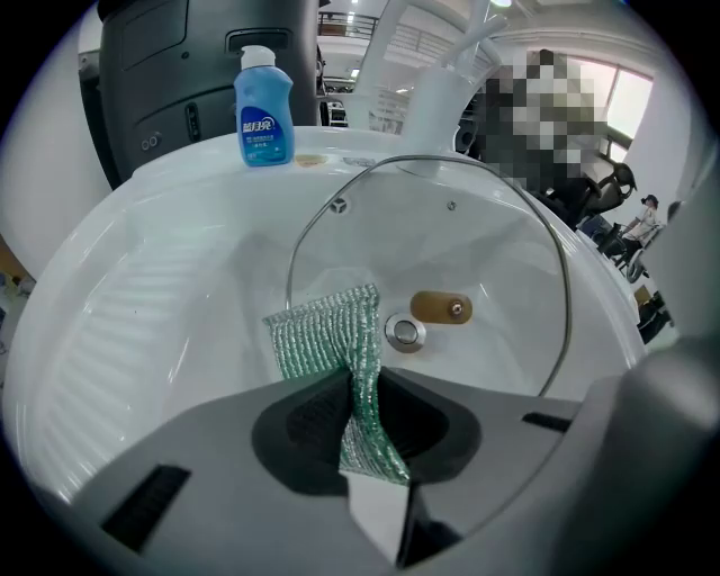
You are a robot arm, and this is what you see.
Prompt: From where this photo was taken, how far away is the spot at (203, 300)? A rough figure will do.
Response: 12 centimetres

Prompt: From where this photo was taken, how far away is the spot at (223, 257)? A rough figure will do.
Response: 14 centimetres

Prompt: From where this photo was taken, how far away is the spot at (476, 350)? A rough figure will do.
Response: 22 centimetres

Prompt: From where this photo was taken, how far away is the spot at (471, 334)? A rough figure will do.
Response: 23 centimetres

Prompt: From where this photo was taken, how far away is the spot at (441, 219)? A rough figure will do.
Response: 19 centimetres

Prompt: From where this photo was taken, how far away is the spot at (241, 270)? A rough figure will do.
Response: 15 centimetres

